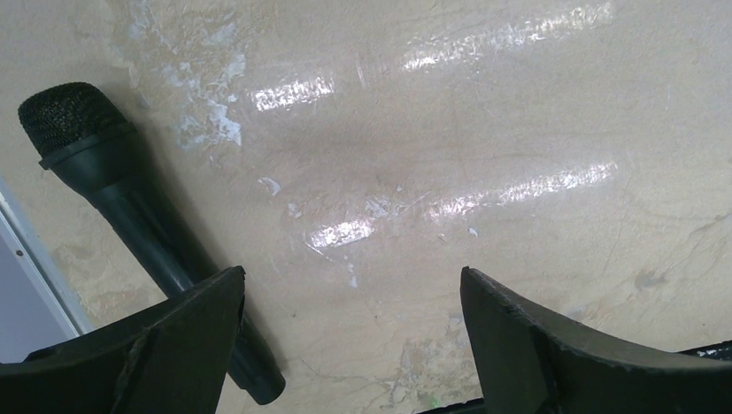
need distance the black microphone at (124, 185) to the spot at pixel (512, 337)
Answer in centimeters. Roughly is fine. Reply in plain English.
The actual distance between the black microphone at (124, 185) and the spot at pixel (512, 337) is close to 21 cm.
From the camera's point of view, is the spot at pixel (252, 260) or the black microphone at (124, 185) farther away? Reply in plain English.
Of the two, the black microphone at (124, 185) and the spot at pixel (252, 260), the farther is the spot at pixel (252, 260).
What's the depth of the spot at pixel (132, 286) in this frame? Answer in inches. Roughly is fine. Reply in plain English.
The spot at pixel (132, 286) has a depth from the camera of 11 in.
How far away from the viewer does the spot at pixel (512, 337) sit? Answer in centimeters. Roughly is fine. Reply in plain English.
The z-distance from the camera to the spot at pixel (512, 337) is 9 cm.
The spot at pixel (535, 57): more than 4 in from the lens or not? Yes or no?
Yes
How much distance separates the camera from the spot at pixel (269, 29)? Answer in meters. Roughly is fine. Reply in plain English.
From the lens, the spot at pixel (269, 29) is about 0.22 m away.
